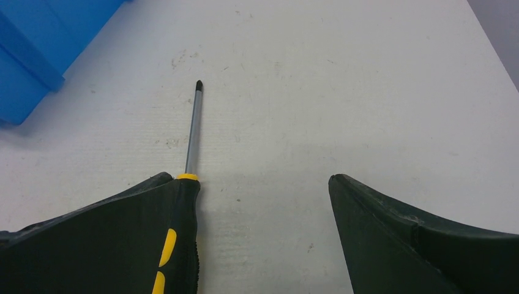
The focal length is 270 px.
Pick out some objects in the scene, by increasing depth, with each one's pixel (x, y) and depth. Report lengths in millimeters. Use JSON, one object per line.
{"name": "black and yellow screwdriver", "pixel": [178, 269], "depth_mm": 160}
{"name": "blue plastic bin", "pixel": [40, 40], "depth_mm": 223}

